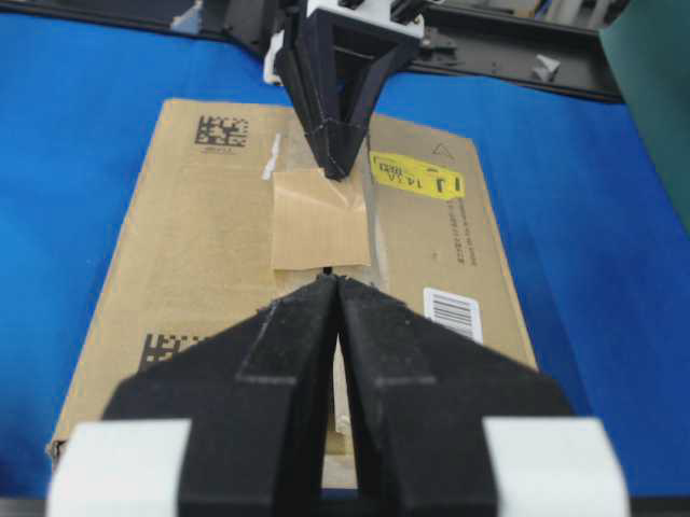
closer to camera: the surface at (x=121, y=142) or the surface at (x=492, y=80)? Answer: The surface at (x=121, y=142)
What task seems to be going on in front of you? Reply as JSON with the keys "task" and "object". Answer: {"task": "handling or opening a package", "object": "cardboard box"}
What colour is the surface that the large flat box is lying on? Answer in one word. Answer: Blue
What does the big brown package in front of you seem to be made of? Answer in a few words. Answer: Brown cardboard
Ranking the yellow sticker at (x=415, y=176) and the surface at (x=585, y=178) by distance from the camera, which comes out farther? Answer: The surface at (x=585, y=178)
